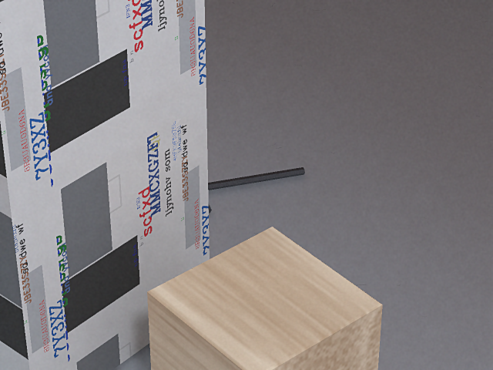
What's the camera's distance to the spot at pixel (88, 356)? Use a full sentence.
The distance between the lens and the spot at pixel (88, 356) is 53.2 cm.
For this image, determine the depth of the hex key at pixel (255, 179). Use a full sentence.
Seen from the camera, the hex key at pixel (255, 179) lies at a depth of 64.3 cm.
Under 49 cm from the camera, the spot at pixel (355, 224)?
No.
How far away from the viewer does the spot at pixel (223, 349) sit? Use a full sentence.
As far as I can tell, the spot at pixel (223, 349) is 47.4 cm from the camera.
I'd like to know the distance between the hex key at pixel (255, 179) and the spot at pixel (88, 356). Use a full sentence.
A string stretched from the hex key at pixel (255, 179) to the spot at pixel (88, 356) would measure 14.3 cm.
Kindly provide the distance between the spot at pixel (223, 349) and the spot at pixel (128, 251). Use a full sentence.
The real-world distance between the spot at pixel (223, 349) and the spot at pixel (128, 251) is approximately 6.9 cm.
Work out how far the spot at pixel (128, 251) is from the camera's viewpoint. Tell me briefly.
The spot at pixel (128, 251) sits 52.5 cm from the camera.
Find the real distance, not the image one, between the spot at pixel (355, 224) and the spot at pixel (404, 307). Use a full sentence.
Measured in 3D, the distance from the spot at pixel (355, 224) to the spot at pixel (404, 307) is 5.6 cm.
